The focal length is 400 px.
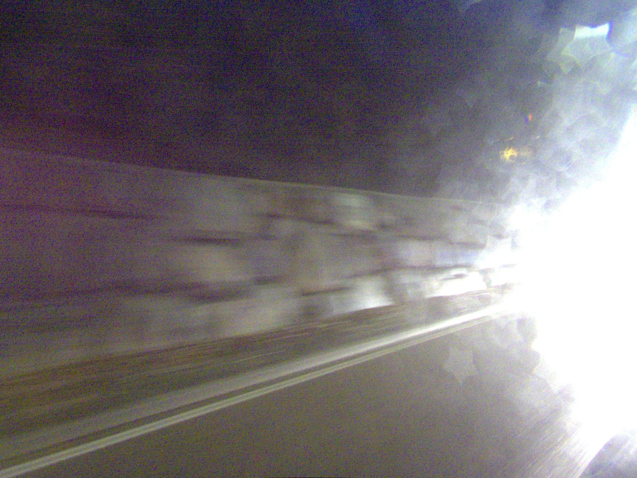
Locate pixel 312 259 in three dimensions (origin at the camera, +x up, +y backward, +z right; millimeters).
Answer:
(-318, -6228, -97)

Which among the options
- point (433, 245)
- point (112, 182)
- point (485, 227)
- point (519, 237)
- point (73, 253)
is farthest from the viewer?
point (519, 237)

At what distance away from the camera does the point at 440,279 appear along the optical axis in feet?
28.3

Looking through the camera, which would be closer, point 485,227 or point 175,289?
point 175,289

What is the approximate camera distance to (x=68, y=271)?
13.0 ft

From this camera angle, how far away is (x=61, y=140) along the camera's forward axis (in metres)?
7.04

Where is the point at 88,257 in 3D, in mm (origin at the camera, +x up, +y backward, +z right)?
(-189, -4122, -2415)

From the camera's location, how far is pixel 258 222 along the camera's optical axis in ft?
18.7

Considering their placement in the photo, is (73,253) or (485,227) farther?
(485,227)

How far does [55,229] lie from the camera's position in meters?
3.97

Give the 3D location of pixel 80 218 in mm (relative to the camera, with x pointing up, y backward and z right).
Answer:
(212, -4151, -2527)

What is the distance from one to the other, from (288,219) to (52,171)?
3.06m

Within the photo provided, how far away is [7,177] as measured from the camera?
3697 mm

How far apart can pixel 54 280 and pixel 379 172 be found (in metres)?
12.1

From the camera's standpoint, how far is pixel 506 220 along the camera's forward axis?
1150 centimetres

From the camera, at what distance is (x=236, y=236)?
5.41m

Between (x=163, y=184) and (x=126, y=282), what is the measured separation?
1.19 metres

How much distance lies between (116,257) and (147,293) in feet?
1.71

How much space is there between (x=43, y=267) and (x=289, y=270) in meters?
3.07

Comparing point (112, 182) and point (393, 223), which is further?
point (393, 223)

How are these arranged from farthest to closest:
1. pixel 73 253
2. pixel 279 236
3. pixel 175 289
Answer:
1. pixel 279 236
2. pixel 175 289
3. pixel 73 253

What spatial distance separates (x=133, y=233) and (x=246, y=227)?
1.55 meters

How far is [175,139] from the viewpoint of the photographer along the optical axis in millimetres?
8772
